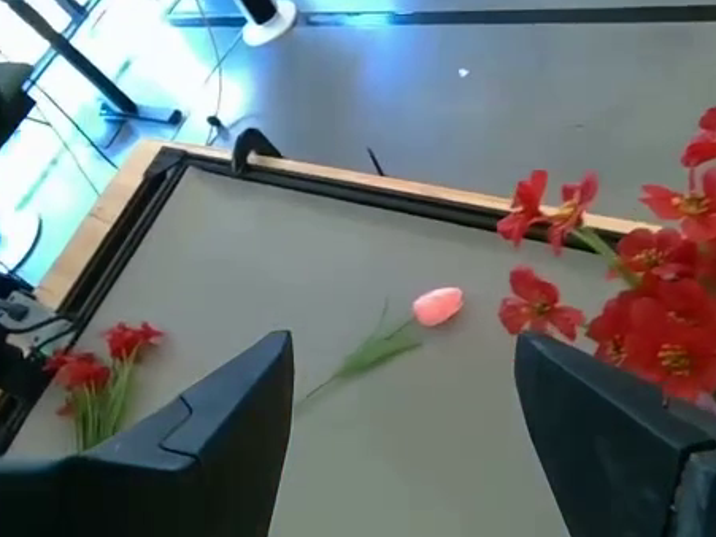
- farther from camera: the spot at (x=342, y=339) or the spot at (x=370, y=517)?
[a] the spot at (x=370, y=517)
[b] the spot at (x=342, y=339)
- b
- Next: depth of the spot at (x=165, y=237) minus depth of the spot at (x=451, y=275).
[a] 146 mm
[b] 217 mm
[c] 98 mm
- b
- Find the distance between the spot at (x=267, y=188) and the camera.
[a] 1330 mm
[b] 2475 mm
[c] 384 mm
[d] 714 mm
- d
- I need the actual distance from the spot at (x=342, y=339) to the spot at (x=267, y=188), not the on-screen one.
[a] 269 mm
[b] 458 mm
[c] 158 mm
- a
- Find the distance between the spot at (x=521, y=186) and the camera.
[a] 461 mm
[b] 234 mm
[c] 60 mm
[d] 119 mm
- b
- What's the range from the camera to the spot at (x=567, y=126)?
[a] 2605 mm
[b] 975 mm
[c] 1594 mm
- c
